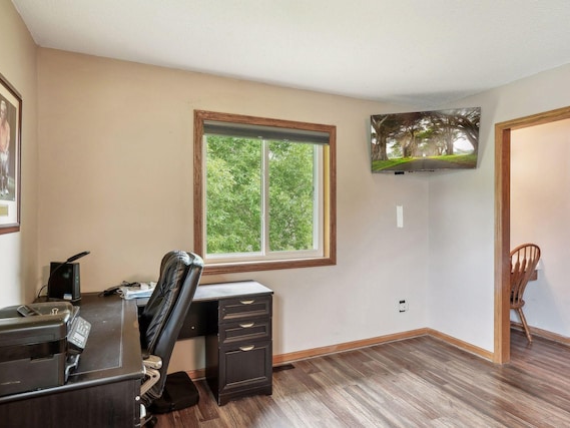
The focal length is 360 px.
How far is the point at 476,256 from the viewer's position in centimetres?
339

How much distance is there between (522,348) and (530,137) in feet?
7.50

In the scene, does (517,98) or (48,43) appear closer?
(48,43)

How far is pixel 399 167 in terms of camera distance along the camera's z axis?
3.54 meters

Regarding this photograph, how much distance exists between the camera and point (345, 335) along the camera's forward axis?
3528mm

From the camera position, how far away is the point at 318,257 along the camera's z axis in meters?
3.48

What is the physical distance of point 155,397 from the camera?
1912 mm

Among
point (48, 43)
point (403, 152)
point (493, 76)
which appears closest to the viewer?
point (48, 43)

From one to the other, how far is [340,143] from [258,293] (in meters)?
1.69

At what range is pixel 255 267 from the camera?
314 cm

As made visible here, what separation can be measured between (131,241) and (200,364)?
3.75 ft

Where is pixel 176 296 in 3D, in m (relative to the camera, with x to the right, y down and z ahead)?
(-0.53, 0.40, 1.78)

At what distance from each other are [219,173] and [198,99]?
629mm

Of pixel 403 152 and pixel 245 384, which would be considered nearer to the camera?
pixel 245 384

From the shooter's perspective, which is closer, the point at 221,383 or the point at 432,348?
the point at 221,383

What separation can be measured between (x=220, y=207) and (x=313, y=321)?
4.48 feet

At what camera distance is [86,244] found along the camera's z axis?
264 centimetres

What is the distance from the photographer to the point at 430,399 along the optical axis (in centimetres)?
256

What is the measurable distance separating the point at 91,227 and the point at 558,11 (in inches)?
128

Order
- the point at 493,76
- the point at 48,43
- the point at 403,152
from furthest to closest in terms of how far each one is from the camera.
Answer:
1. the point at 403,152
2. the point at 493,76
3. the point at 48,43

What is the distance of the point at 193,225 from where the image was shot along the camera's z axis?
2948mm

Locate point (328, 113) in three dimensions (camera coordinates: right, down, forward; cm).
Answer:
(42, -97, 344)

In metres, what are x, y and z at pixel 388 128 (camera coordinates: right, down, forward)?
(1.01, -0.83, 3.47)
